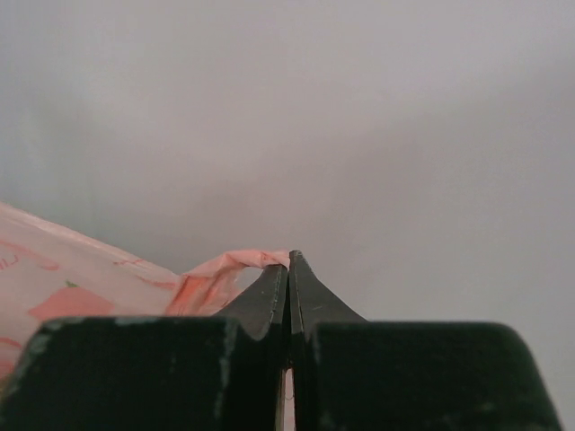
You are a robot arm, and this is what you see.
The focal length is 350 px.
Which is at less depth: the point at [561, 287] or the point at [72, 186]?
the point at [561, 287]

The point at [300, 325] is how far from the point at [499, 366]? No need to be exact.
5 centimetres

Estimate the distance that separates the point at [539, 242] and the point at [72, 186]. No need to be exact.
50 centimetres

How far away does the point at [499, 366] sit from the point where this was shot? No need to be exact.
3 centimetres

